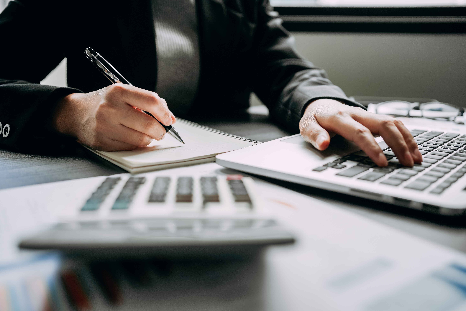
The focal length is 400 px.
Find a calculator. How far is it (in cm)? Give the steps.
Pixel: (163, 216)
Opposite edges: (22, 240), (286, 229)
Size in the image = √((286 - 22)² + (240 - 229)²) = 264 px
Physical size ≈ 14.4 cm
Distance from the camera = focal length · physical size / size in the image = 400 · 14.4 / 264 = 21.8 cm
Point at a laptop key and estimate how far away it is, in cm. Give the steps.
Pixel: (352, 171)
Opposite edges: (336, 174), (368, 168)
Size in the image = √((368 - 336)² + (174 - 168)²) = 33 px
Physical size ≈ 2.5 cm
Distance from the camera = focal length · physical size / size in the image = 400 · 2.5 / 33 = 30.3 cm
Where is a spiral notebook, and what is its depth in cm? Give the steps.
Pixel: (177, 150)
Opposite edges: (85, 146), (258, 142)
Size in the image = √((258 - 85)² + (146 - 142)²) = 173 px
Physical size ≈ 16.4 cm
Distance from the camera = focal length · physical size / size in the image = 400 · 16.4 / 173 = 37.9 cm
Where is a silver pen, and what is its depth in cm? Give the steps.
Pixel: (120, 79)
Opposite edges: (86, 48), (184, 142)
Size in the image = √((184 - 86)² + (142 - 48)²) = 136 px
Physical size ≈ 14.0 cm
Distance from the camera = focal length · physical size / size in the image = 400 · 14.0 / 136 = 41.2 cm
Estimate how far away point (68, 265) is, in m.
0.215
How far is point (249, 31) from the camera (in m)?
0.668
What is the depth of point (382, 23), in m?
0.804
